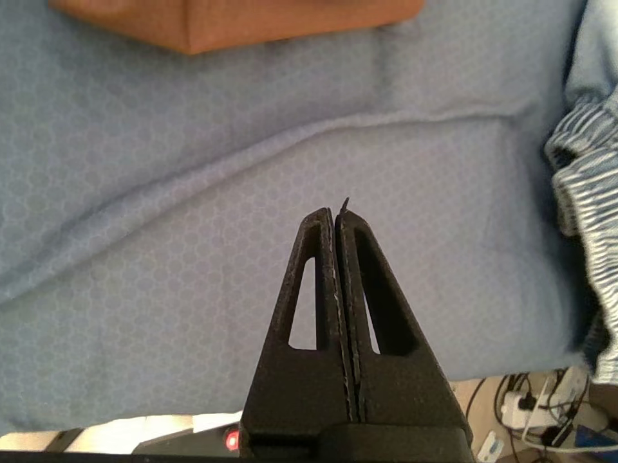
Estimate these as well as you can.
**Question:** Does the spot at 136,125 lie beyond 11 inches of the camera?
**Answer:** no

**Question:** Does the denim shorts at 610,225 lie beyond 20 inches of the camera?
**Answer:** no

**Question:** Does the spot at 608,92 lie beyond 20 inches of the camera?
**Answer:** no

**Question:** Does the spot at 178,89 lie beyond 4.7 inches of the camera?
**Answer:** yes

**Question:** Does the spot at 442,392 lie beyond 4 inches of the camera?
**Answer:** no

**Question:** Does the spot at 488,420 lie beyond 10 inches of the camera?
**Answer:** yes

